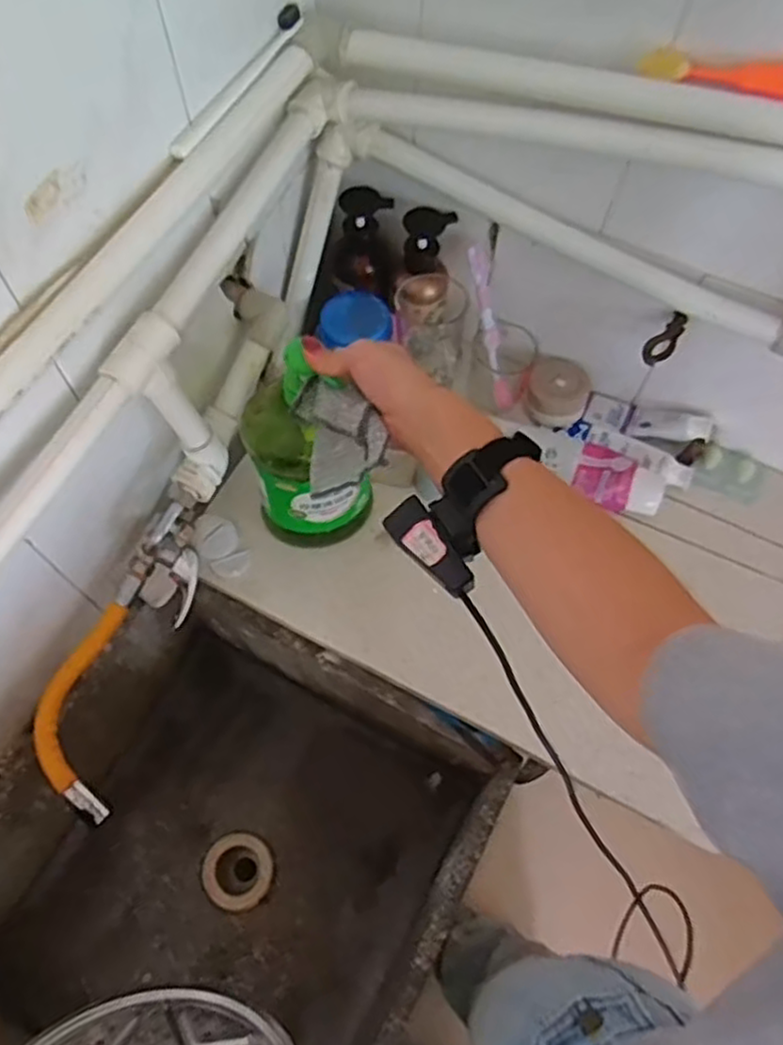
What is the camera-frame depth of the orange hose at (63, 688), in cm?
67.2
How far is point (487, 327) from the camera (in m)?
0.78
